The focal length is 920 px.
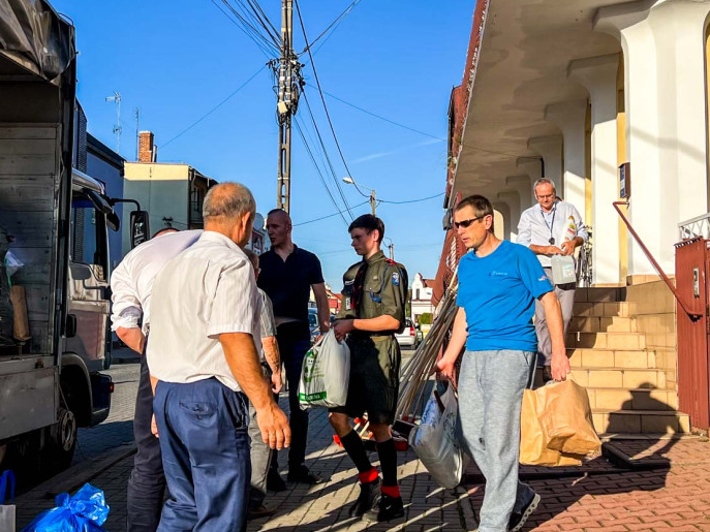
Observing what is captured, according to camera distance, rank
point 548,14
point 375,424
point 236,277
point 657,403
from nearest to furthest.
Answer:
point 236,277
point 375,424
point 657,403
point 548,14

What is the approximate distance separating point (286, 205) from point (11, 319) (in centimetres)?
1394

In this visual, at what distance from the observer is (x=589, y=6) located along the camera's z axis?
12.0 metres

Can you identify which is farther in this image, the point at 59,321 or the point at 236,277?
the point at 59,321

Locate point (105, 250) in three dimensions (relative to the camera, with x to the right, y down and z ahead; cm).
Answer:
(-246, -15, 907)

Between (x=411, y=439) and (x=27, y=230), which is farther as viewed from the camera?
(x=27, y=230)

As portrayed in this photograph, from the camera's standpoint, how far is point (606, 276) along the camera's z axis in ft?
45.9

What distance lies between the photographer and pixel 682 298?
9312 millimetres

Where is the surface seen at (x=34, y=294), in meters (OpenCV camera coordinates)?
(-2.37, 0.21, 6.78)

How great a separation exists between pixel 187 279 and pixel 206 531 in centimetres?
93

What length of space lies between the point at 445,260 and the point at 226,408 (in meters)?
13.9

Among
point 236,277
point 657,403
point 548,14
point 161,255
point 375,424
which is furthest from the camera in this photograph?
point 548,14

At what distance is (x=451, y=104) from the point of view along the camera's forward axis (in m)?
23.8

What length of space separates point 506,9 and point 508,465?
8.29 metres

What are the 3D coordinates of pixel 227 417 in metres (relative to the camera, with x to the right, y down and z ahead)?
(-0.47, 0.56, 3.42)

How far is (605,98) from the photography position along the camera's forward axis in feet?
45.9

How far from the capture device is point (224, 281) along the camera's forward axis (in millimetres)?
3388

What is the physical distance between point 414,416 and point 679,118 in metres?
5.23

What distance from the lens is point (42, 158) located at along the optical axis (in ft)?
22.6

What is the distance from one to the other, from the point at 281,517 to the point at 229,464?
279 cm

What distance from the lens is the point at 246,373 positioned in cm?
334

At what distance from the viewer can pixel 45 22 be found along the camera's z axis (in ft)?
20.3

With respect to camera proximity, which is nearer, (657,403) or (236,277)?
(236,277)
